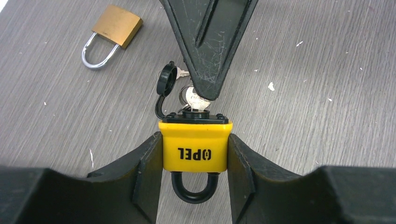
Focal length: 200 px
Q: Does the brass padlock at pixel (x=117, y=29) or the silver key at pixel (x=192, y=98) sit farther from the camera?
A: the brass padlock
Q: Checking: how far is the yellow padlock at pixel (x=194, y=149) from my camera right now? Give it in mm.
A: 130 millimeters
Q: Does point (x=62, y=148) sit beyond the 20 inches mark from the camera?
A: nope
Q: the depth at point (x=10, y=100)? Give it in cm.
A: 31.8 centimeters
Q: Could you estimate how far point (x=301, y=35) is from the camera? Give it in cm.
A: 24.6 centimeters
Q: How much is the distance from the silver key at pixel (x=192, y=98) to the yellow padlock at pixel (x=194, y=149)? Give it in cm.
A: 3.5 centimeters
